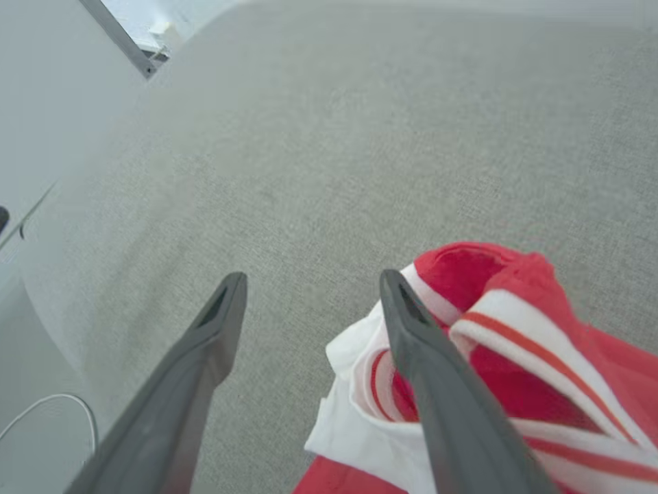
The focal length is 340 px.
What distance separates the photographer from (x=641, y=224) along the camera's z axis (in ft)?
0.572

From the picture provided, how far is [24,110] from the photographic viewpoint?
977 millimetres

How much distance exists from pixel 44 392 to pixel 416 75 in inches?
47.33

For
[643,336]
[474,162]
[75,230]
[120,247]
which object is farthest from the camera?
[75,230]

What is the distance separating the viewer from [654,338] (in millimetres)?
149

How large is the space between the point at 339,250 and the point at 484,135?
123 mm

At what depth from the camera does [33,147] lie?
1007mm

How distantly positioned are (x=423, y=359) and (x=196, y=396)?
5.1 cm

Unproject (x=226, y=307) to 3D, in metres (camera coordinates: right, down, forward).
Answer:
(-0.028, 0.017, 0.091)

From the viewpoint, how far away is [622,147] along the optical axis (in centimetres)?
19.9

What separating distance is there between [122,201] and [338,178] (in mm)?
234

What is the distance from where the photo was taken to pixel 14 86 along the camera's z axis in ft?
3.104

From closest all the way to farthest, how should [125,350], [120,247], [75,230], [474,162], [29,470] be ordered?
[474,162]
[125,350]
[120,247]
[75,230]
[29,470]

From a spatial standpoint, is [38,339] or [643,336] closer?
[643,336]

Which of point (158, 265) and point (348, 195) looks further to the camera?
point (158, 265)

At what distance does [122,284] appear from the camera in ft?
0.954

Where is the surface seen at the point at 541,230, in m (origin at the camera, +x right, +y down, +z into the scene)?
(0.119, -0.009, 0.188)

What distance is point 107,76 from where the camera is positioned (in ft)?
3.757

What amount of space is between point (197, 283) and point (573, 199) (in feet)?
0.832

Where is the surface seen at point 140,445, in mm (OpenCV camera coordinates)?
(-32, 34, 54)

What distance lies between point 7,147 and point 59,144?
0.465 ft

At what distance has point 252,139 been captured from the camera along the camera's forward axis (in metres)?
0.303

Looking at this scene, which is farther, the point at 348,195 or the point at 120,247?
the point at 120,247
